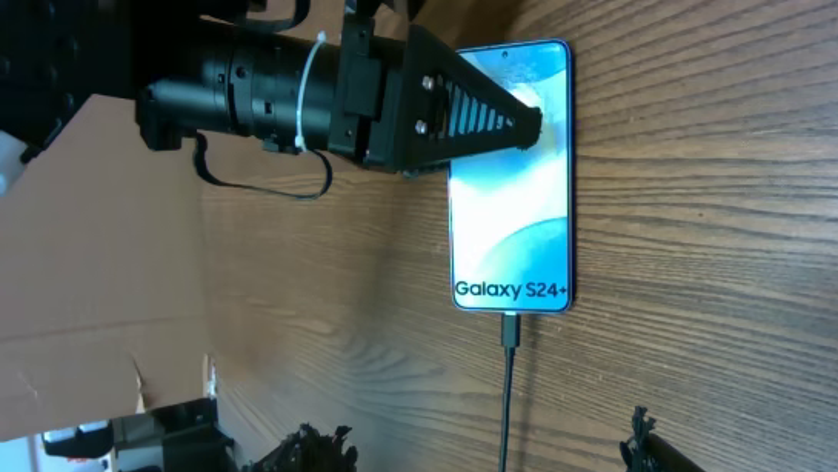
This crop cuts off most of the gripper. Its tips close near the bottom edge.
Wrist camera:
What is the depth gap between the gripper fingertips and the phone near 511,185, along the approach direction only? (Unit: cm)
The phone near 511,185 is 23.2 cm ahead.

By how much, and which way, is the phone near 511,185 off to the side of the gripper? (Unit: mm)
13 mm right.

